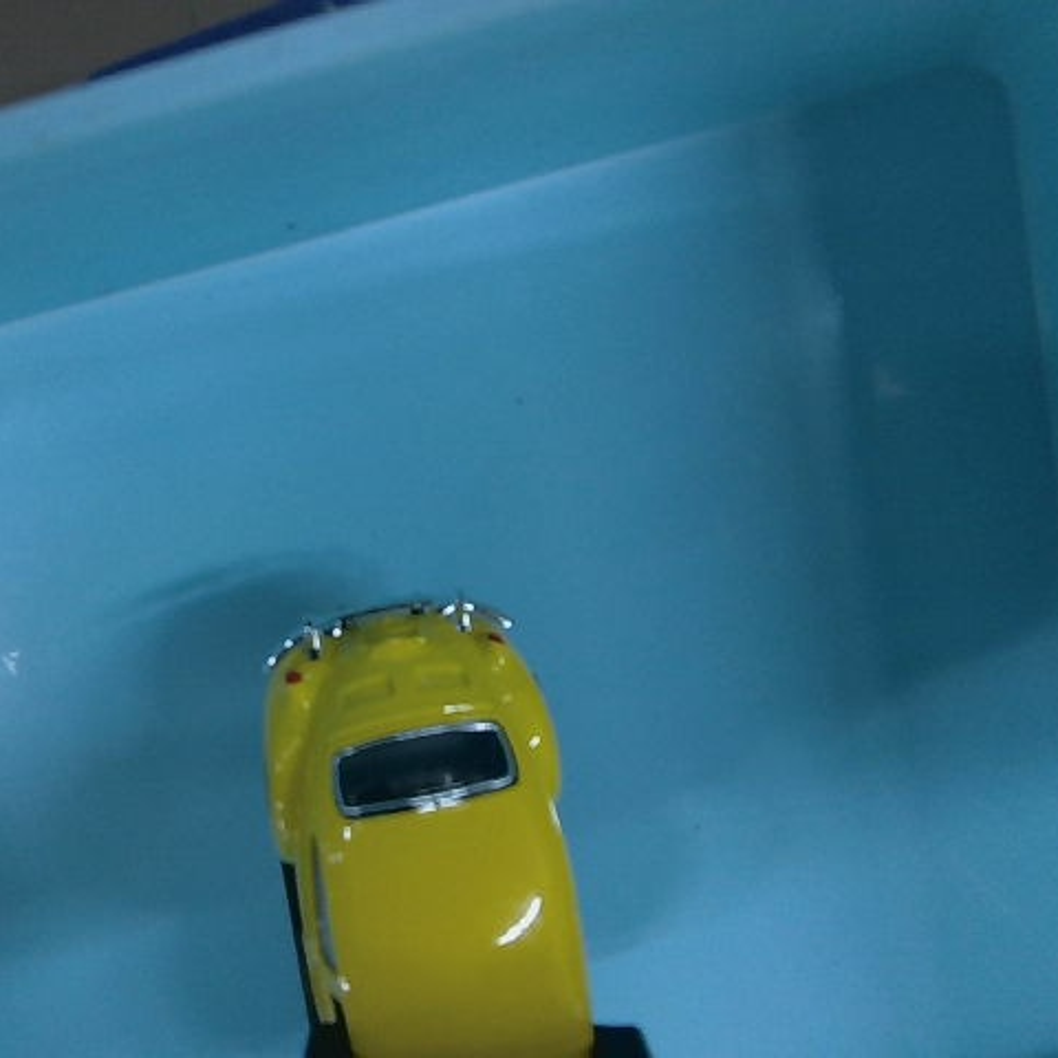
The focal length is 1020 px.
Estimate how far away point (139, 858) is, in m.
0.223
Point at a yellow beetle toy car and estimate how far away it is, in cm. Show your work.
Location: (413, 743)
Edge pixels: (283, 862), (555, 821)
Size in the image = √((555 - 283)² + (862 - 821)²) = 275 px
Real size ≈ 3.7 cm
Distance = focal length · real size / size in the image = 1020 · 3.7 / 275 = 13.7 cm
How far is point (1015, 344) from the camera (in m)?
0.199
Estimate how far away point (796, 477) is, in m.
0.204
